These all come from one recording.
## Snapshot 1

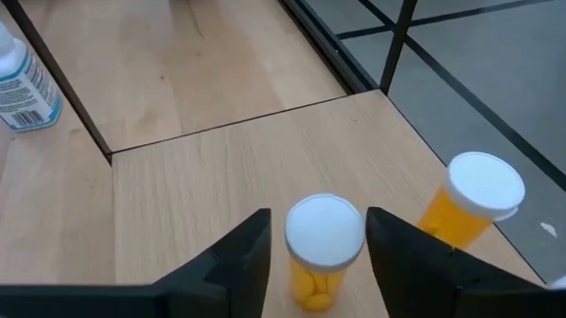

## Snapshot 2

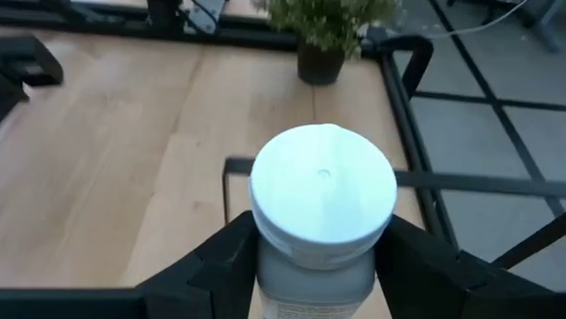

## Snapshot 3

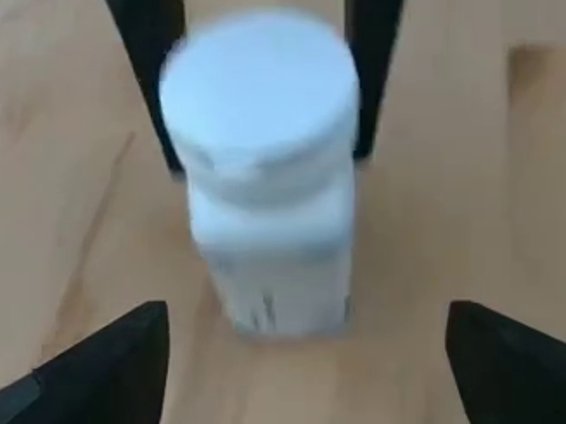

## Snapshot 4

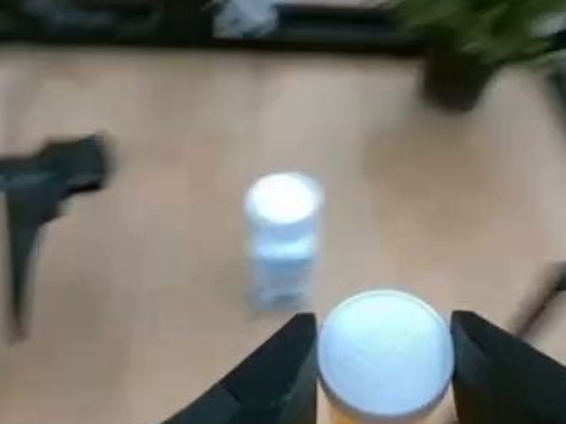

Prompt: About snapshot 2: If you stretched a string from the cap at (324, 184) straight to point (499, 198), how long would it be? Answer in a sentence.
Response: My estimate is 167.3 cm.

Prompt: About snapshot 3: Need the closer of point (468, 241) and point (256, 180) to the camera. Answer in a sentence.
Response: It looks like point (256, 180) is nearer.

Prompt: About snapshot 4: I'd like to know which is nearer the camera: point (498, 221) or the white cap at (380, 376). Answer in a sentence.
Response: The white cap at (380, 376) is closer to the camera.

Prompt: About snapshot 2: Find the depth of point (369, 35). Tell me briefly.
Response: Looks like 56.3 cm.

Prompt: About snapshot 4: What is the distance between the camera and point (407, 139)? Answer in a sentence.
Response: I'd say 48.5 cm.

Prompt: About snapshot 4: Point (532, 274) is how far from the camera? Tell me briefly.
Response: Somewhere near 39.0 cm.

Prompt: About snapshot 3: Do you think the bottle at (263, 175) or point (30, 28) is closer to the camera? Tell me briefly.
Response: The bottle at (263, 175), I think.

